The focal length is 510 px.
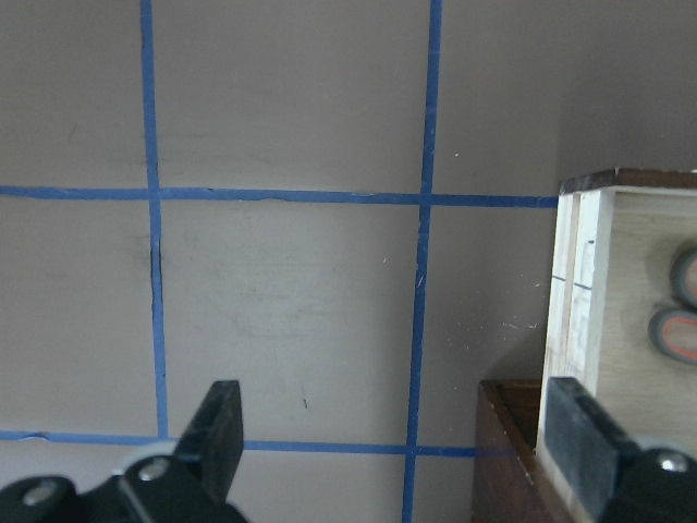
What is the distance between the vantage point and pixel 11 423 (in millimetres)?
490

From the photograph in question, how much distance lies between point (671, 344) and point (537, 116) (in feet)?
0.69

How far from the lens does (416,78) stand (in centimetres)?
42.6

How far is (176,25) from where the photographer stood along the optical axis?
1.382 ft

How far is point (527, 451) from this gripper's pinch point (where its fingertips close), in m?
0.24

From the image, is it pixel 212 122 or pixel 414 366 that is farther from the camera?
pixel 414 366

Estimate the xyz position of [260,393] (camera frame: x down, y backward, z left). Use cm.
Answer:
(12.6, -47.9, 9.1)

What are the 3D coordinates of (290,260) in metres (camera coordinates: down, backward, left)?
(0.001, -0.456, 0.060)

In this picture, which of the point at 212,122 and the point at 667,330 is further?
the point at 212,122

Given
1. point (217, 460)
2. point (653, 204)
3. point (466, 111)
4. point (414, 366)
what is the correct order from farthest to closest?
point (414, 366) > point (466, 111) > point (653, 204) > point (217, 460)

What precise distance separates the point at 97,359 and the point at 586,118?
0.49 m

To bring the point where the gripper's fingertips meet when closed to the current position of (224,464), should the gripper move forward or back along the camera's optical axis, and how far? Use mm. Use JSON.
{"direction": "back", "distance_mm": 32}

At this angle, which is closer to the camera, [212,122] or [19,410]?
[212,122]

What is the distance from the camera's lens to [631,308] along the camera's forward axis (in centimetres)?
34.1

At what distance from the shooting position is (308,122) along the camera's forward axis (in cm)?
43.4

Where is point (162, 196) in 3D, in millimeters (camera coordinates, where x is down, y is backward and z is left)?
(-56, -447, 171)

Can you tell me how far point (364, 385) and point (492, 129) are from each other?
256 mm

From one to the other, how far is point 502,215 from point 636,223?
0.12 m

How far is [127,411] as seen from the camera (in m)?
0.48

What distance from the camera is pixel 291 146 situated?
0.44m

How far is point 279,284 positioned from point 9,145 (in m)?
0.26

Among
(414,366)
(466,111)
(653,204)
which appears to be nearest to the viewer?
(653,204)

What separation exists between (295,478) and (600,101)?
0.44 meters

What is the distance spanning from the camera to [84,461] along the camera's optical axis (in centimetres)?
49.6

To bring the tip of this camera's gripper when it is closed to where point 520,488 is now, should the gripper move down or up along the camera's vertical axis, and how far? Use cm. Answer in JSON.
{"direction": "down", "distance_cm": 11.7}

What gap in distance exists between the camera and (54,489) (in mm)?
93

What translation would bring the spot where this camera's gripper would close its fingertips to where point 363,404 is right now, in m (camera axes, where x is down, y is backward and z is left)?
(0.097, -0.320, 0.006)
